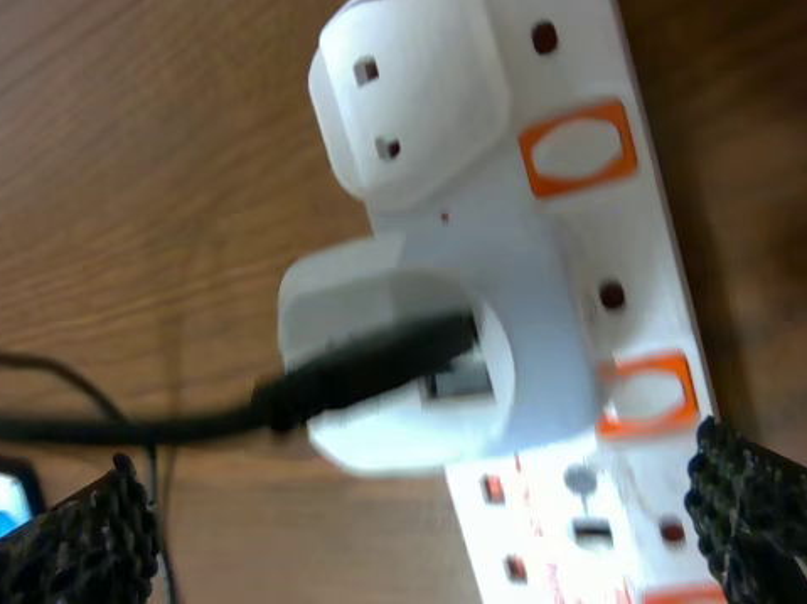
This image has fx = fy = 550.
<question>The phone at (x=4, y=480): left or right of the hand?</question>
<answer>left</answer>
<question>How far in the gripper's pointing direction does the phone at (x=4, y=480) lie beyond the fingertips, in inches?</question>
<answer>7.0 inches</answer>
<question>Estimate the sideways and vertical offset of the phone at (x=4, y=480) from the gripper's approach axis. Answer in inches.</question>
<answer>9.5 inches left and 6.5 inches down</answer>
